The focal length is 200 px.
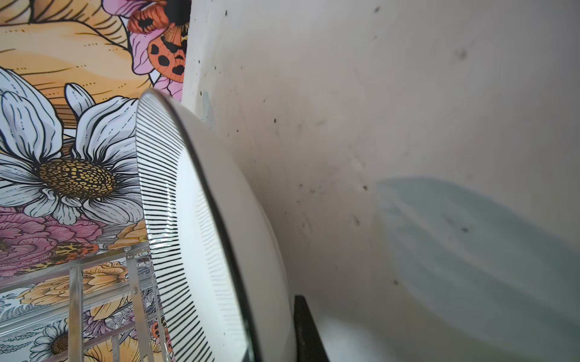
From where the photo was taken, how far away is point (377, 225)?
0.07 meters

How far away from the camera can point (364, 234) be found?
0.08 meters

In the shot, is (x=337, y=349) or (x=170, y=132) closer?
(x=337, y=349)

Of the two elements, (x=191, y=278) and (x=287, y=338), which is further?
(x=191, y=278)

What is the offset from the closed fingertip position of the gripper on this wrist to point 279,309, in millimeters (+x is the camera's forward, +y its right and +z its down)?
(-33, 0, -18)

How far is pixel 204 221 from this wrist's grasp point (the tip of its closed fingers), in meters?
0.10

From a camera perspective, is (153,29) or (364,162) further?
(153,29)

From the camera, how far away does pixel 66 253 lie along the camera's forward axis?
45.7cm

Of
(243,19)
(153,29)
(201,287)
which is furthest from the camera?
(153,29)

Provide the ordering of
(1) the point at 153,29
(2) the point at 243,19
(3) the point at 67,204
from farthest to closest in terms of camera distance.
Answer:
(3) the point at 67,204, (1) the point at 153,29, (2) the point at 243,19

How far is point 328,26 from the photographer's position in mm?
78

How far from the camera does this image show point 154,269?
0.20 meters

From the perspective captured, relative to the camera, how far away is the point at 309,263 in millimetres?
105

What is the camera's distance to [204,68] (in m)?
0.18

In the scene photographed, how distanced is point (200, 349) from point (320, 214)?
0.16 m

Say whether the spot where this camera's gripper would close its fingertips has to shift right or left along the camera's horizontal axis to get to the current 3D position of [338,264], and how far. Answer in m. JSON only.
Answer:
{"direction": "right", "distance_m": 0.025}

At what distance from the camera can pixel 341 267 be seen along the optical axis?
8.9 centimetres

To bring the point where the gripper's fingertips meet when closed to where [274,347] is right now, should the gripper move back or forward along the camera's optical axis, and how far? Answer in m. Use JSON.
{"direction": "back", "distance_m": 0.039}

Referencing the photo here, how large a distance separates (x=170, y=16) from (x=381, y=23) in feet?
0.78

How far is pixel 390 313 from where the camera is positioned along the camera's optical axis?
73 millimetres

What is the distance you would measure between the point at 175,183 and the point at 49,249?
48.0cm

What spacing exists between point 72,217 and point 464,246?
0.54 m

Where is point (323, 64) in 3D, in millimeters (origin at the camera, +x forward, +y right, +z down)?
(82, 16, -48)

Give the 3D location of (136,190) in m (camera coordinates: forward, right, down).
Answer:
(0.387, -0.282, -0.002)

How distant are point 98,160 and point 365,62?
1.250 feet

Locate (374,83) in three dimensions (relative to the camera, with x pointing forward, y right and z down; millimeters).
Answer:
(67, 30, -34)

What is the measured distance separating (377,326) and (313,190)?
0.06 metres
